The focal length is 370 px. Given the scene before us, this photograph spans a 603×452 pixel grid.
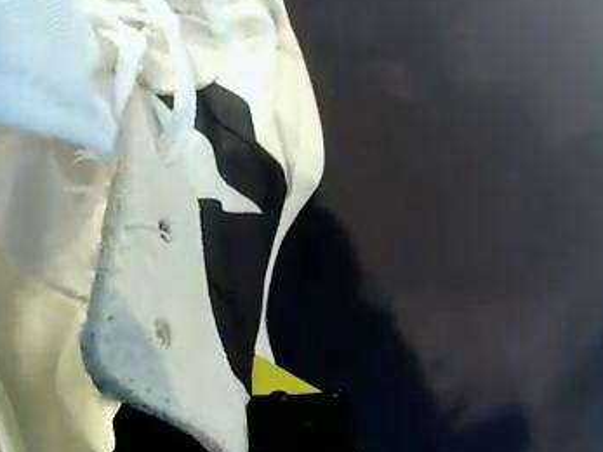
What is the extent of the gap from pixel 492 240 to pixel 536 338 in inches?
3.38

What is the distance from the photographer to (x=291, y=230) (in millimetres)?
204

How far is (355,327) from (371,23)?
18.9cm

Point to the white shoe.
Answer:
(7, 298)

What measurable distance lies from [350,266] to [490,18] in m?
0.214

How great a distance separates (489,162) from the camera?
0.705 ft

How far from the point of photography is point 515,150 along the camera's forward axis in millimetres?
217

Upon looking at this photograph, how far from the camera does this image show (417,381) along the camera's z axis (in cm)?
21.0

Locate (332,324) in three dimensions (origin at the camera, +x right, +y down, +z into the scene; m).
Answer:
(0.019, 0.056, 0.206)

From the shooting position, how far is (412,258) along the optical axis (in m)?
0.210

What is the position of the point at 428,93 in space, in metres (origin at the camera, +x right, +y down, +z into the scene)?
(0.083, -0.082, 0.212)

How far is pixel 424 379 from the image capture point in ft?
0.690

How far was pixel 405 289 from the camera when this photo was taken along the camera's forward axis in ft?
0.686

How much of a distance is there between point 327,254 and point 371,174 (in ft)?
0.171

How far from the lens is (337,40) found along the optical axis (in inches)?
8.14
